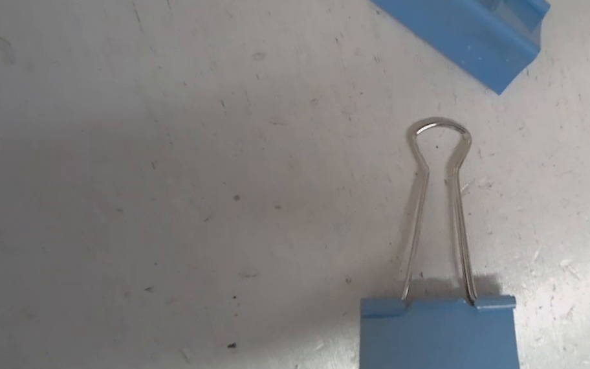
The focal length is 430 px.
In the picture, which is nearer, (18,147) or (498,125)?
(498,125)

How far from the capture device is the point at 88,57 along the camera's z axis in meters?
0.150

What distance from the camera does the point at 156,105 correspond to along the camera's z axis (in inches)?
5.87

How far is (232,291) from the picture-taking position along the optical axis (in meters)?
0.152

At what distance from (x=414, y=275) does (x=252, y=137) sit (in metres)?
0.066

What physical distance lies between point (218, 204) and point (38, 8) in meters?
0.069

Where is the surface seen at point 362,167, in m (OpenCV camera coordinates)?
(0.022, -0.005, 0.142)

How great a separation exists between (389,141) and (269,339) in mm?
71

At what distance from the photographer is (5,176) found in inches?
6.18

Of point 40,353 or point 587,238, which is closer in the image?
point 587,238

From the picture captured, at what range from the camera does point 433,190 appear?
0.458 feet

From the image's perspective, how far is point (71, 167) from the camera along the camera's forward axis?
0.154 metres

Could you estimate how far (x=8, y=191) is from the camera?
157mm

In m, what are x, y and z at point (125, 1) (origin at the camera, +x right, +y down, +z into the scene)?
(-0.045, -0.050, 0.147)

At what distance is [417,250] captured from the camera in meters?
0.142

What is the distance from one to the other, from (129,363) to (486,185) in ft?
0.401

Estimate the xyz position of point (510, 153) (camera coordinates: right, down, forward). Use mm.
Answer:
(72, -9, 134)

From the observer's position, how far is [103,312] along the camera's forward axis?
0.158 meters

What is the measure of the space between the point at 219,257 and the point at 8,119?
6.6 cm

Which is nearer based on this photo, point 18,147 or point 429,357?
point 429,357

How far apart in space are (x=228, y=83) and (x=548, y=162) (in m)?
0.107
